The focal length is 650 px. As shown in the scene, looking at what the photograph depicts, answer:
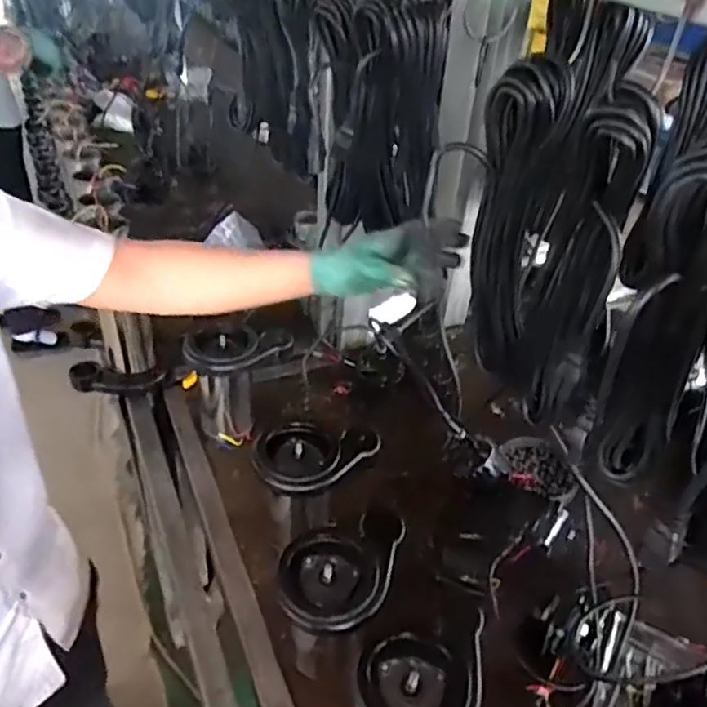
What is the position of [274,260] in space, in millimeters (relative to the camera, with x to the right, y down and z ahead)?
(-92, -109, 756)

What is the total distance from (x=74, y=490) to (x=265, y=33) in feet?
5.192

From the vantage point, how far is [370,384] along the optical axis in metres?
1.169

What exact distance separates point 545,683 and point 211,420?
641 millimetres

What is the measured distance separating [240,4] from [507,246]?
714 millimetres

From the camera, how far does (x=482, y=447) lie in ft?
3.394

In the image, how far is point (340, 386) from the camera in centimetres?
123.3

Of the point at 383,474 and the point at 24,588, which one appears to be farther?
the point at 383,474

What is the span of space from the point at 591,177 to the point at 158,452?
767mm

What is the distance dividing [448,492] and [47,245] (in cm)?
64.5

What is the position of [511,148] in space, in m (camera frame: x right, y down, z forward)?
(0.147, -0.191, 0.604)

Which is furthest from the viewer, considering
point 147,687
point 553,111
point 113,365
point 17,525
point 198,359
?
point 147,687

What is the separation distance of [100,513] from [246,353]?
1.302 metres

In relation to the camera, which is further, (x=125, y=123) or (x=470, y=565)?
(x=125, y=123)

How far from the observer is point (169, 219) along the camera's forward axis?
1.823 metres

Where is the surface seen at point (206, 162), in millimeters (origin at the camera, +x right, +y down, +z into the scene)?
(-433, -563, 1905)

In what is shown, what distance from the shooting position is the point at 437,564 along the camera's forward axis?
0.873 metres

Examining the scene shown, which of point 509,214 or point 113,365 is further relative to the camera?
point 113,365

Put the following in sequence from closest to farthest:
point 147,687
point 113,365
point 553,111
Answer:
point 553,111, point 113,365, point 147,687

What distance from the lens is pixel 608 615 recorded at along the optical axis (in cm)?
81.9

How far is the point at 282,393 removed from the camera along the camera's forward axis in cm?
128.5

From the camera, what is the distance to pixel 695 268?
1.513 ft

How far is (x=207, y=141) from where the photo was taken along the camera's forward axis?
1.934 m
